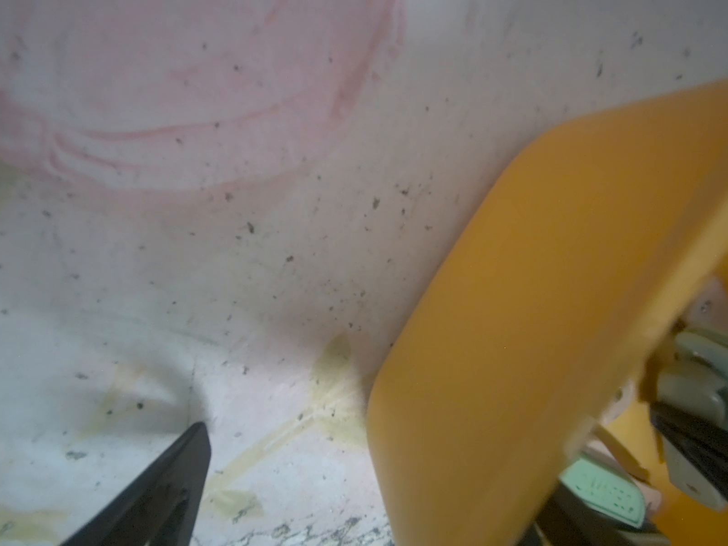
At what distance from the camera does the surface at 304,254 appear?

About 9.3 cm.

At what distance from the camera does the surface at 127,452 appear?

About 9.2 cm.

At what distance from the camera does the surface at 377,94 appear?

About 8.7 cm.

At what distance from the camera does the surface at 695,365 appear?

About 14.1 cm.

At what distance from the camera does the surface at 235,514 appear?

About 11.1 cm.

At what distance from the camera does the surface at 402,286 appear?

About 10.7 cm.

